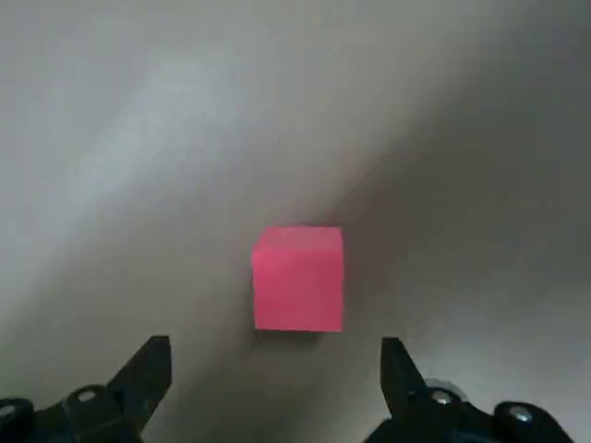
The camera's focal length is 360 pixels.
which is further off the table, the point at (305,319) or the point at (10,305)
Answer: point at (305,319)
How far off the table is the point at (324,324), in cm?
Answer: 6.5
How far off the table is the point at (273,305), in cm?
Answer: 6.4
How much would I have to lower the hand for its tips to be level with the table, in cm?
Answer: 13.9
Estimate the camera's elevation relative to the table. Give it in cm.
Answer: 27.6
